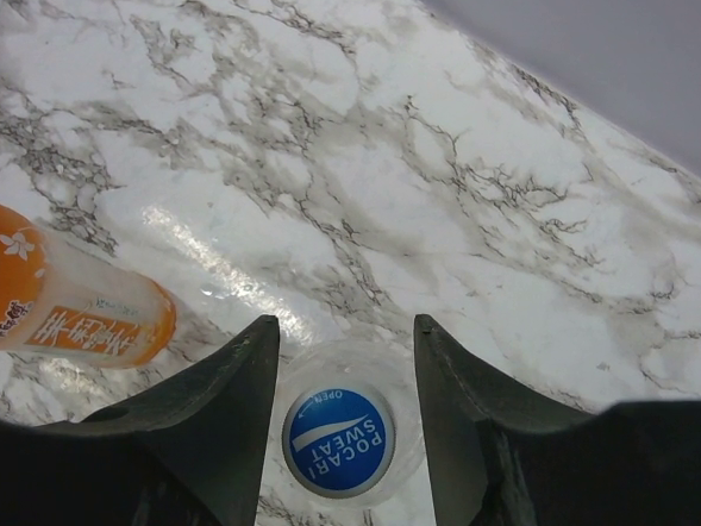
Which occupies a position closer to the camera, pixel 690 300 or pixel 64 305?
pixel 64 305

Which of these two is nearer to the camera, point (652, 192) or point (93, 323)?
point (93, 323)

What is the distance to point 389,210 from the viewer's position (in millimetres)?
358

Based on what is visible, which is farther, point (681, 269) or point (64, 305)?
point (681, 269)

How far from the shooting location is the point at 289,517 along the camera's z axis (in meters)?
0.31

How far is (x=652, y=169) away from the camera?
35.7cm

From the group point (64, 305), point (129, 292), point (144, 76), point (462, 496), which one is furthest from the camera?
point (144, 76)

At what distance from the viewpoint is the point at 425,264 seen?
346mm

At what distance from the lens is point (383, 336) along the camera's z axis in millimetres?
333

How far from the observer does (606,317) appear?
0.33 meters

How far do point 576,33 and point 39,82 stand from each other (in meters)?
0.45

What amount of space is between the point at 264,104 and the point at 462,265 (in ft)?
0.68

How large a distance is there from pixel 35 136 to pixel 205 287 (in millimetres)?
201

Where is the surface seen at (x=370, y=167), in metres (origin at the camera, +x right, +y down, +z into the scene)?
(0.016, -0.075, 0.368)

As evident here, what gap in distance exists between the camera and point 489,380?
9.1 centimetres

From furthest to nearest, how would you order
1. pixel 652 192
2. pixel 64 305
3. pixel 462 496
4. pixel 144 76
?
pixel 144 76
pixel 652 192
pixel 64 305
pixel 462 496

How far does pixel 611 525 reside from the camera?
0.04m

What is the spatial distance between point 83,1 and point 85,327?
0.34m

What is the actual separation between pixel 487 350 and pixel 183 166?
10.75 inches

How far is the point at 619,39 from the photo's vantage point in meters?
0.36

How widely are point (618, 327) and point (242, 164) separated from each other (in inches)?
12.12

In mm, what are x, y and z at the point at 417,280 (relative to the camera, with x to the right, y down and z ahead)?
(49, 13, 343)

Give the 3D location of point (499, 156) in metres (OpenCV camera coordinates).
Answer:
(0.118, -0.084, 0.366)
